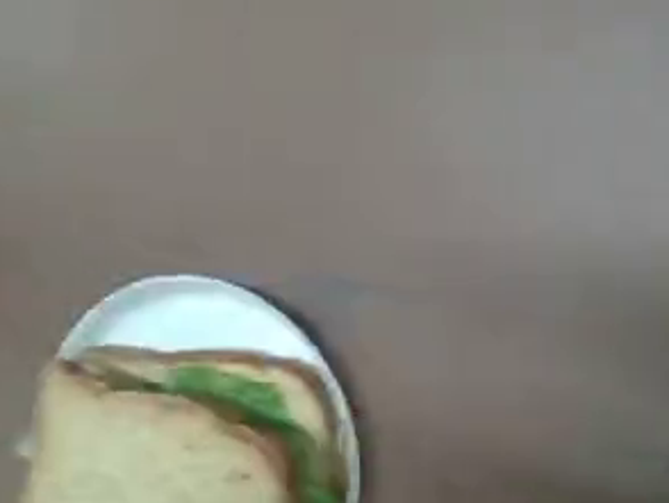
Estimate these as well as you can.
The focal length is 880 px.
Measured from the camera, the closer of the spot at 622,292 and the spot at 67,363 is the spot at 622,292.
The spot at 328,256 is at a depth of 43.2 centimeters.
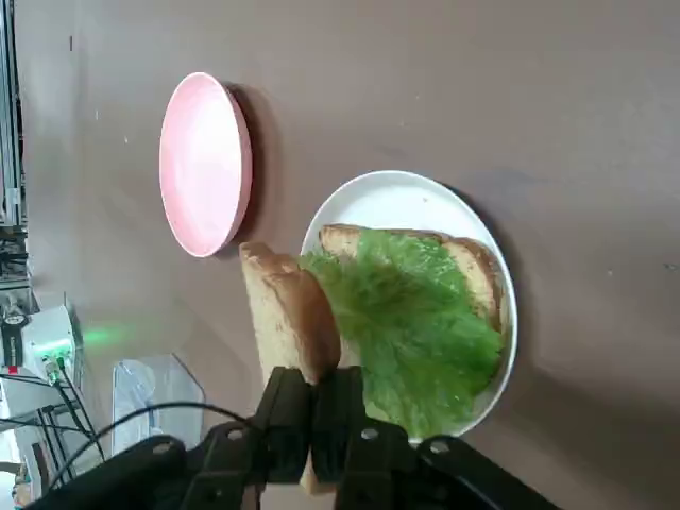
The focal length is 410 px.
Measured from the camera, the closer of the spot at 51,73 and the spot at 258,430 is the spot at 258,430.
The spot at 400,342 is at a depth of 24.6 centimeters.
